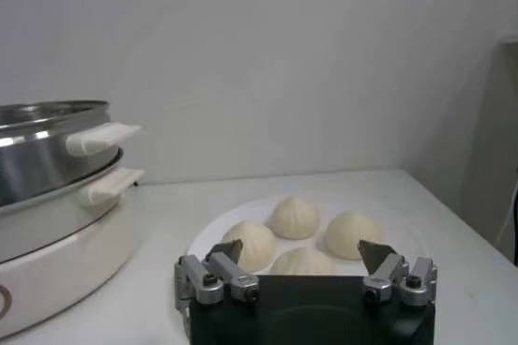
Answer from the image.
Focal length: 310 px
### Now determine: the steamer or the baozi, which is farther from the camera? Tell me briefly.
As for the steamer and the baozi, the farther away is the baozi.

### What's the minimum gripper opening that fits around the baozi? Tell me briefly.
The baozi is roughly 7.4cm across.

